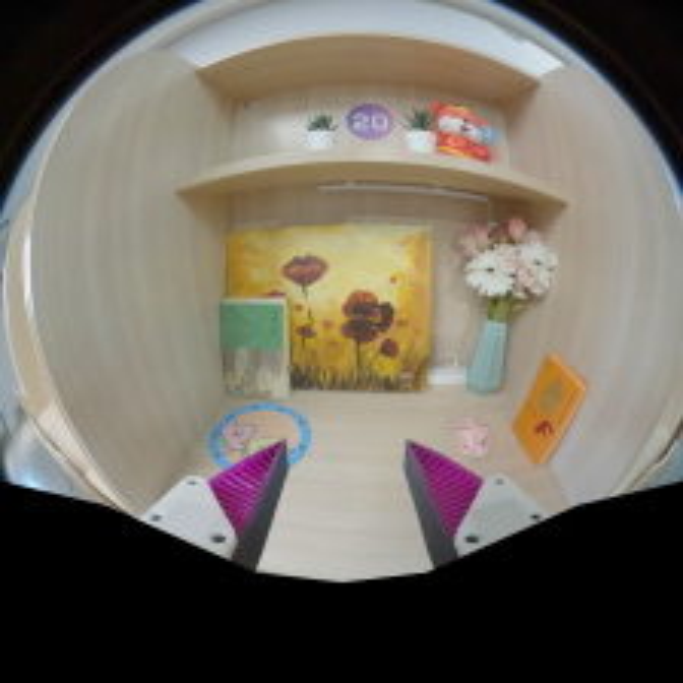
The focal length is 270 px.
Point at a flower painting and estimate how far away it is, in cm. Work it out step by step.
Position in the image: (358, 297)
Endpoints: (330, 227), (330, 388)
Apparent size = 388 - 227 = 161 px
Physical size ≈ 38.5 cm
Depth = focal length · physical size / apparent size = 270 · 38.5 / 161 = 64.6 cm
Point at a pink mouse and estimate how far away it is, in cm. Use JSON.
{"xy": [474, 434], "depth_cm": 44.6}
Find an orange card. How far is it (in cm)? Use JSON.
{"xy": [556, 394], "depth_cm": 35.6}
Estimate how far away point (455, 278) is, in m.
0.628
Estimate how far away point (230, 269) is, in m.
0.617
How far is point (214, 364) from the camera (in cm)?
59.3
